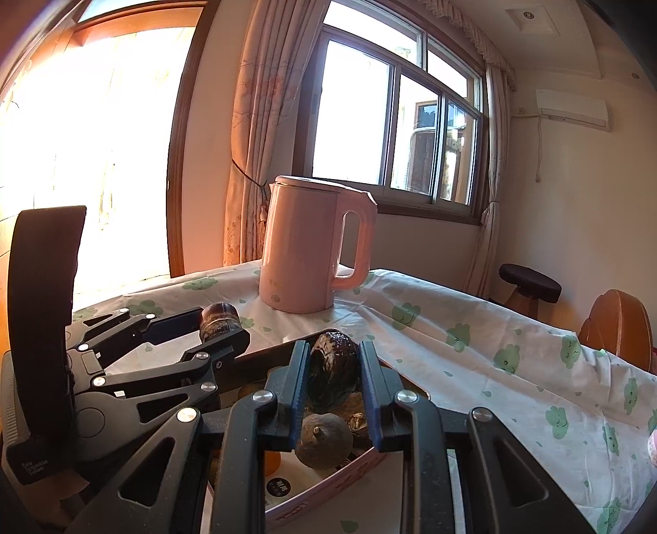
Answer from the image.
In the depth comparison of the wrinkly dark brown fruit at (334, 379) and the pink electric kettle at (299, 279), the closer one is the wrinkly dark brown fruit.
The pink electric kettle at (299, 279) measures 17.5 centimetres across.
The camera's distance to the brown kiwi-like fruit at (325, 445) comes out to 15.4 centimetres.
